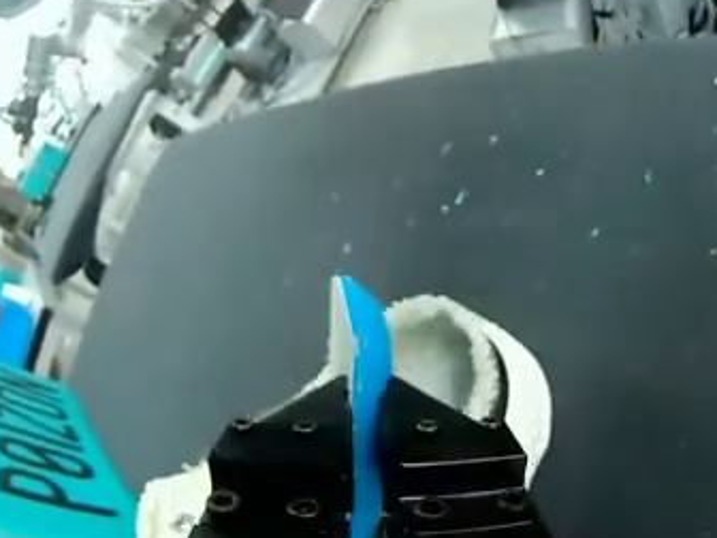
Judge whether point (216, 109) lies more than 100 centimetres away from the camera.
yes
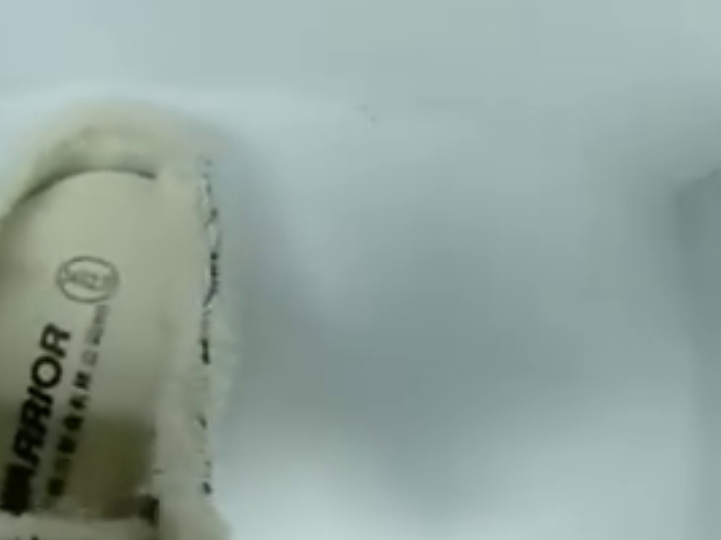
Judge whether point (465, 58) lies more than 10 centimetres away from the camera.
yes
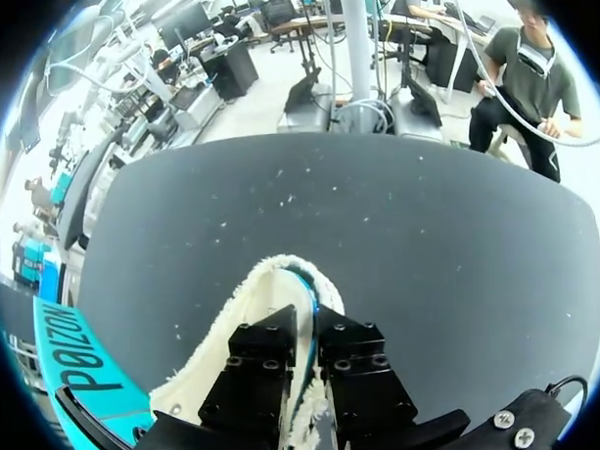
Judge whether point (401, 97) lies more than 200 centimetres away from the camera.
no
